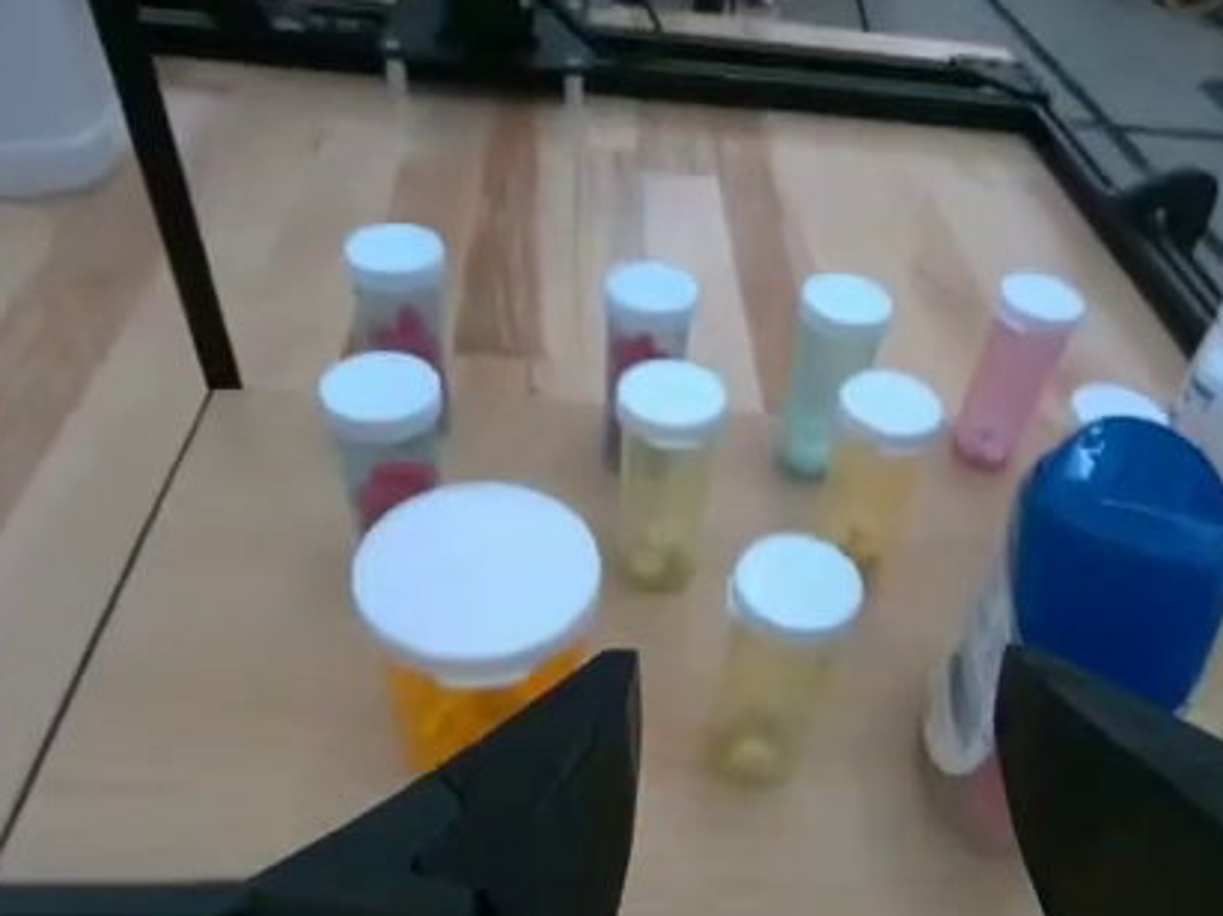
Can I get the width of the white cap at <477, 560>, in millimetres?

45 millimetres

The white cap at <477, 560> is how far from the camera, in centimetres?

18.7 centimetres

